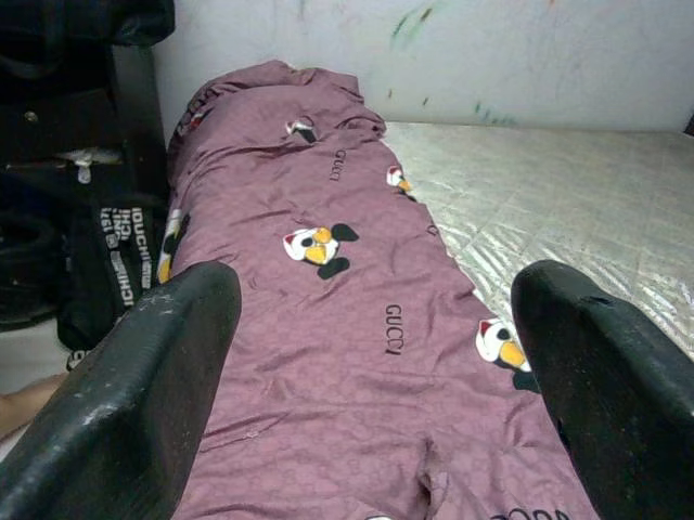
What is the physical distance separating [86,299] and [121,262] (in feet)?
0.37

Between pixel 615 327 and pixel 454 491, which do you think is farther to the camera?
pixel 454 491

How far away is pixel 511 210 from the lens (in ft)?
3.17

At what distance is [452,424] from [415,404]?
45mm

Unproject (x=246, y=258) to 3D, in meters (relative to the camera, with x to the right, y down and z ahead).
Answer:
(-0.166, -0.004, 0.705)

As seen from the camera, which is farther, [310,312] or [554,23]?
[554,23]

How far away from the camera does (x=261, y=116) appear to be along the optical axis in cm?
105.9

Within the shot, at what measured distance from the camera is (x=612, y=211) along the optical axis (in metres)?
1.02

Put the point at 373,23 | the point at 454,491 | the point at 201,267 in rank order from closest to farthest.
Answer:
1. the point at 201,267
2. the point at 454,491
3. the point at 373,23

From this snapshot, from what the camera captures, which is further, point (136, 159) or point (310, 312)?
point (136, 159)

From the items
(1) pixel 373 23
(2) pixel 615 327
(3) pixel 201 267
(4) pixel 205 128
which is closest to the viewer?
(2) pixel 615 327

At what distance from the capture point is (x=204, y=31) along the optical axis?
3.758 ft

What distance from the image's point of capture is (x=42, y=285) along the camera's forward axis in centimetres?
100.1

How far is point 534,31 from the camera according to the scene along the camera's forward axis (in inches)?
52.37

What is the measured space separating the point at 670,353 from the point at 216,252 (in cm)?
70.0

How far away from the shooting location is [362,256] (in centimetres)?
73.6

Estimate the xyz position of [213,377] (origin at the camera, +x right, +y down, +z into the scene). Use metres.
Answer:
(-0.028, 0.024, 0.089)

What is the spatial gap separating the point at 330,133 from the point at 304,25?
0.35 metres

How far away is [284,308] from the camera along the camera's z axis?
62.5cm

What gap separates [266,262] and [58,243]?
61.4cm

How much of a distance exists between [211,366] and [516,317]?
0.07 meters

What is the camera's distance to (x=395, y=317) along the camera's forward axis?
624 millimetres

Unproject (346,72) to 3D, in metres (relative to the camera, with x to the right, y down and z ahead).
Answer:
(-0.011, -0.550, 1.279)
